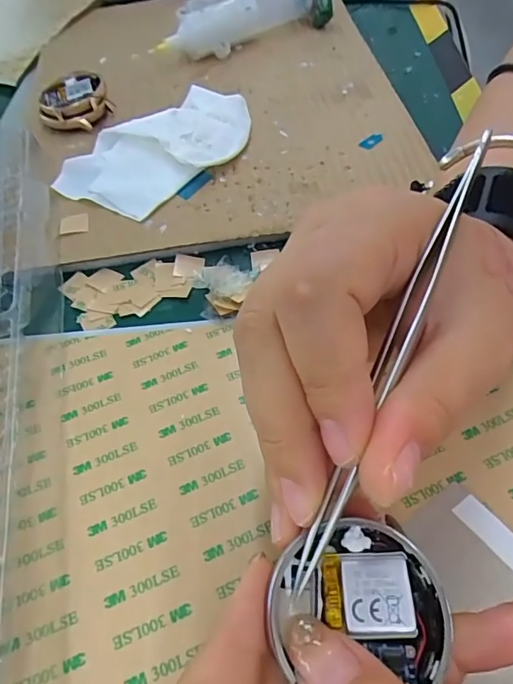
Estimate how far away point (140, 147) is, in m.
0.293
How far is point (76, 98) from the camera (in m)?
0.330
